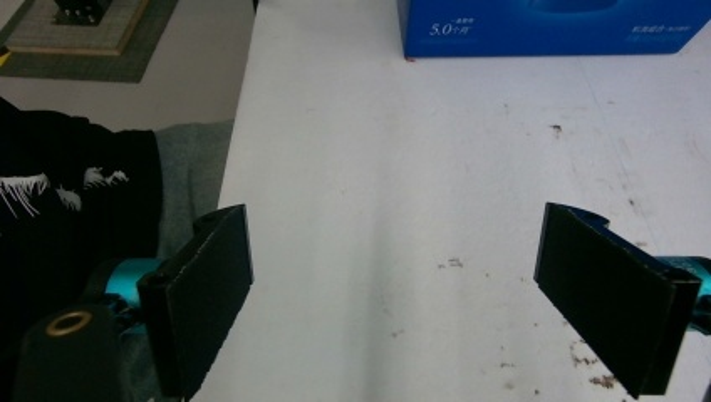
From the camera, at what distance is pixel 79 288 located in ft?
0.911

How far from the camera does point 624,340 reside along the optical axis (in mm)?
72

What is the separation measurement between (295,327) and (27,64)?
1.643 m

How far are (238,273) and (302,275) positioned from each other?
0.148 metres

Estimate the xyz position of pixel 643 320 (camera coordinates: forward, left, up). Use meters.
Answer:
(0.068, -0.054, -0.023)

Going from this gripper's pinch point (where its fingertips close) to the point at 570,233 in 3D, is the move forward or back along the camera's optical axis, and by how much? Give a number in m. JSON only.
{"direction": "back", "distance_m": 0.024}

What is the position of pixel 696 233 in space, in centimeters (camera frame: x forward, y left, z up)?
(24.5, -23.1, -2.2)

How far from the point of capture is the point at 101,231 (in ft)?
1.030

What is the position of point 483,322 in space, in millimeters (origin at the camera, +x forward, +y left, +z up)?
(221, -78, -74)

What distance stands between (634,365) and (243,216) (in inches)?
3.68

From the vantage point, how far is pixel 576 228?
87 mm

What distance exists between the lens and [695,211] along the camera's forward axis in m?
0.252

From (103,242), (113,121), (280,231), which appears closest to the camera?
(280,231)

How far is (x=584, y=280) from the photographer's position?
0.084m

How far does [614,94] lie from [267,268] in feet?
1.026

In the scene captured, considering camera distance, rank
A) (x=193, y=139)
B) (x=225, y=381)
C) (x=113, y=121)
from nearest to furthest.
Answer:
(x=225, y=381), (x=193, y=139), (x=113, y=121)

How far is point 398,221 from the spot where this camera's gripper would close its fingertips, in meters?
0.143

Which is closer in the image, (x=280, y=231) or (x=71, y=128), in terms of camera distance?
(x=280, y=231)

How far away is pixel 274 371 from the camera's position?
210 millimetres

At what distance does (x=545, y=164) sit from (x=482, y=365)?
0.507ft

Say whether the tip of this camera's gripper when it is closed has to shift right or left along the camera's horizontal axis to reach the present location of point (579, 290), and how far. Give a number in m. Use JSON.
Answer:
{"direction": "right", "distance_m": 0.044}

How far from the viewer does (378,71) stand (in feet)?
1.051

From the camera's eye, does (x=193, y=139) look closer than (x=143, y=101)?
Yes

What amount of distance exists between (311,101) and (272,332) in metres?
0.185

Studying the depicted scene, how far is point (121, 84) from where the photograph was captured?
1.242m

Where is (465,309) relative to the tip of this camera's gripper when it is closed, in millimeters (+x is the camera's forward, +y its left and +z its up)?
(112, -59, -61)
